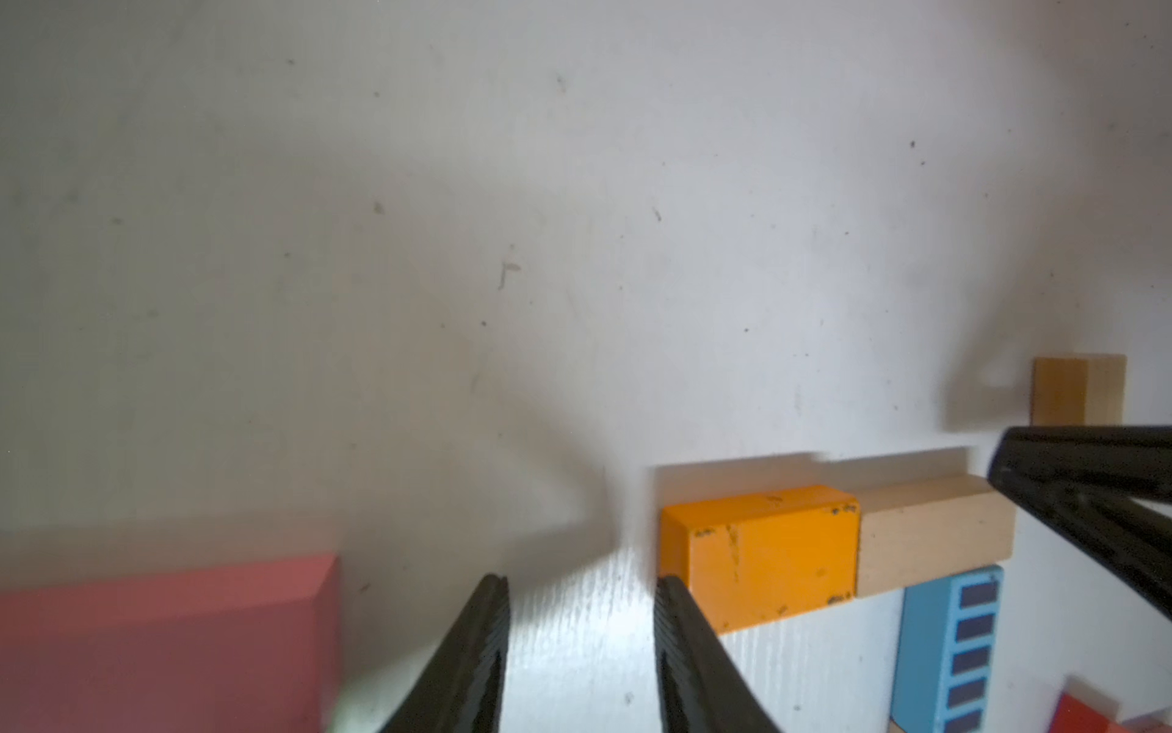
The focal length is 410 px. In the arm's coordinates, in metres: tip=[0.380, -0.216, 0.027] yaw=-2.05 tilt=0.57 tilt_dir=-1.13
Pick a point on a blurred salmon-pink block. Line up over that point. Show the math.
Blurred salmon-pink block: at (165, 642)
Spot straight below the gripper: (570, 573)
Gap right in the picture ≈ -0.075 m
Gap up in the picture ≈ 0.010 m (as if seen from straight overhead; perspective puts the point's pixel below the landing spot)
Picture right, in the arm's axes = (cos(yaw), sin(yaw)) = (cos(-2.05), sin(-2.05)) = (-0.461, -0.887)
Picture up, in the arm's axes = (-sin(yaw), cos(yaw)) = (0.887, -0.461)
Move = gap right · picture right + gap up · picture up = -0.075 · (-0.461, -0.887) + 0.010 · (0.887, -0.461) = (0.043, 0.062) m
Target = tip + move = (0.380, -0.216) + (0.043, 0.062) = (0.423, -0.154) m
Distance to move = √(0.043² + 0.062²) = 0.075 m
Lined up already (within 0.02 m)? 0.075 ≥ 0.02, so no
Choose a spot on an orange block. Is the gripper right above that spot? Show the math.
Orange block: at (766, 559)
Spot straight below the gripper: (570, 573)
Gap right in the picture ≈ 0.048 m
Gap up in the picture ≈ 0.003 m
Picture right, in the arm's axes = (cos(yaw), sin(yaw)) = (cos(-2.05), sin(-2.05)) = (-0.461, -0.887)
Picture up, in the arm's axes = (-sin(yaw), cos(yaw)) = (0.887, -0.461)
Move = gap right · picture right + gap up · picture up = 0.048 · (-0.461, -0.887) + 0.003 · (0.887, -0.461) = (-0.019, -0.044) m
Target = tip + move = (0.380, -0.216) + (-0.019, -0.044) = (0.361, -0.260) m
Distance to move = √((-0.019)² + (-0.044)²) = 0.048 m
Lined up (within 0.02 m)? 0.048 ≥ 0.02, so no
